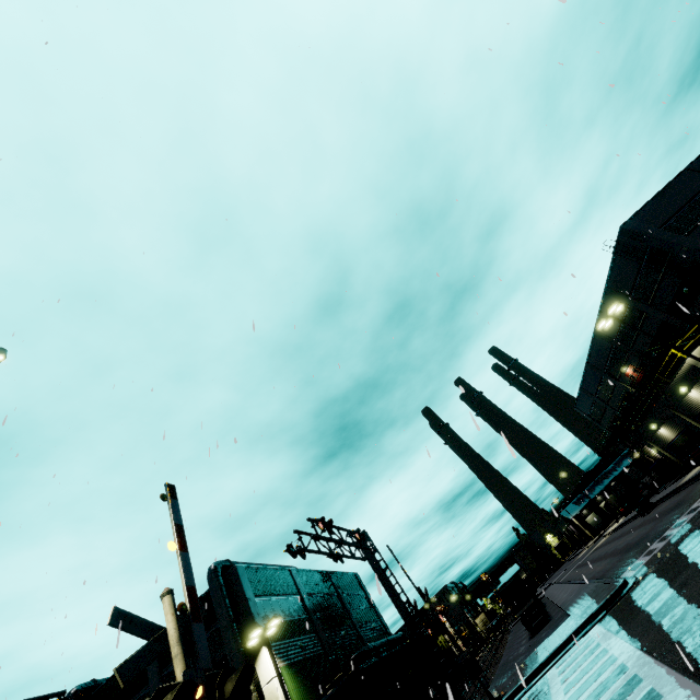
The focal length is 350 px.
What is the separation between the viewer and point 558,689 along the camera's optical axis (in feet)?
37.3

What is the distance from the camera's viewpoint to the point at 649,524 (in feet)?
90.2

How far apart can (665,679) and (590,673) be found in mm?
4921

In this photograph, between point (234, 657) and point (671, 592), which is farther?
point (234, 657)

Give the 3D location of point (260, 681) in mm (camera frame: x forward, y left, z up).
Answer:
(22219, 5659, -21073)

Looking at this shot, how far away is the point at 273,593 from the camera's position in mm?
28625

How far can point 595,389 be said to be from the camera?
51.7m

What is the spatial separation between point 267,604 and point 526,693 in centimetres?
1969

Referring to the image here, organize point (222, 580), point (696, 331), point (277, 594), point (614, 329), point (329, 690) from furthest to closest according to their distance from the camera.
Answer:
point (614, 329), point (696, 331), point (277, 594), point (222, 580), point (329, 690)

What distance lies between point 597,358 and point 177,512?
2081 inches

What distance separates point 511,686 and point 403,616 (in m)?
5.32

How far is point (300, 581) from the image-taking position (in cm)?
3284

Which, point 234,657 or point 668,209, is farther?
point 668,209

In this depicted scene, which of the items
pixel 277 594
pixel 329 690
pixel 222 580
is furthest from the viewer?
pixel 277 594

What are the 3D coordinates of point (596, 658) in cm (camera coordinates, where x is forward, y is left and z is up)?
(1087, -766, -959)

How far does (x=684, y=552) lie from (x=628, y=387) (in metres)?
39.5

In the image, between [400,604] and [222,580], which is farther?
[222,580]

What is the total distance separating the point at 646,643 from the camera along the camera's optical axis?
878cm

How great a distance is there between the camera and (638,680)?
7523 millimetres

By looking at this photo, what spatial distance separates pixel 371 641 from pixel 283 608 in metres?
14.1

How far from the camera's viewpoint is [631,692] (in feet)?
24.0

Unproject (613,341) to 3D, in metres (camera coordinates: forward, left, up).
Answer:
(40.91, -30.74, 0.96)

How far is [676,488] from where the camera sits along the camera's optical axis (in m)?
29.8
